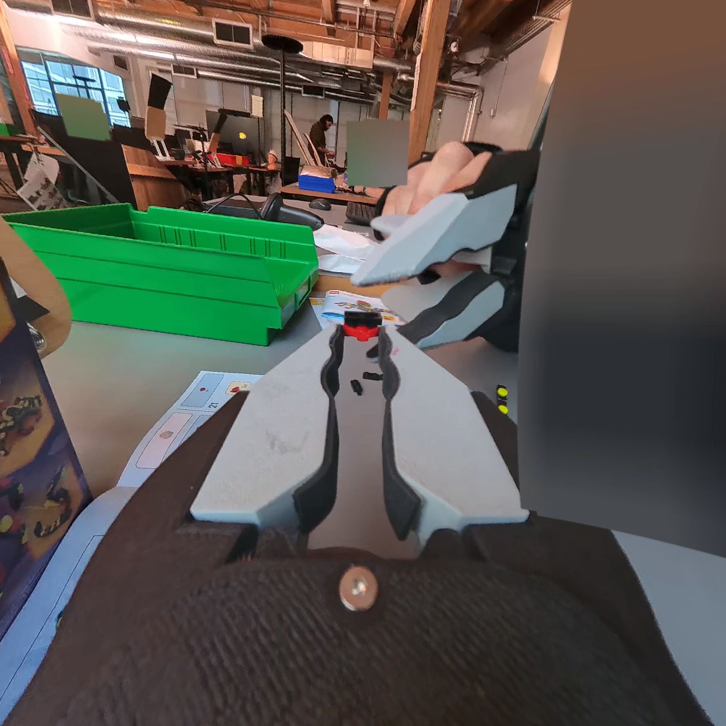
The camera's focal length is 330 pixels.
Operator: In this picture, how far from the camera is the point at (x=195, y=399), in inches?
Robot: 10.8in
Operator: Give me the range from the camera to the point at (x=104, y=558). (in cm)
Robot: 5.7cm
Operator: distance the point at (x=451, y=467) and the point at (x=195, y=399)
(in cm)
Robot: 25.7cm
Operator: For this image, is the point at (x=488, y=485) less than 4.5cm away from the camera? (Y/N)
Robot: N
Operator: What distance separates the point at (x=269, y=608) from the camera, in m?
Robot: 0.048m
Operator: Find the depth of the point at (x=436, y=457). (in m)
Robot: 0.076m
